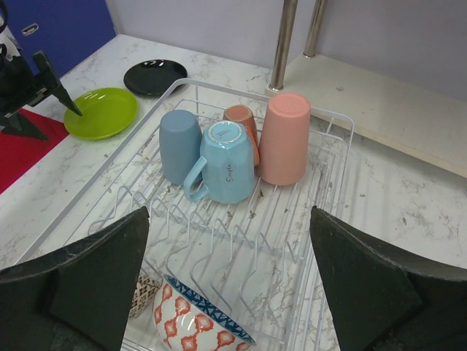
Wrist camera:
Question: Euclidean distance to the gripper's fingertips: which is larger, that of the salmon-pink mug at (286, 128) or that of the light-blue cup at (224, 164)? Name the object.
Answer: the salmon-pink mug

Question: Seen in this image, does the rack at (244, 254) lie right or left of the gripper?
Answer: right

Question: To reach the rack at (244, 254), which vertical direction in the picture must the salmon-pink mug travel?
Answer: down

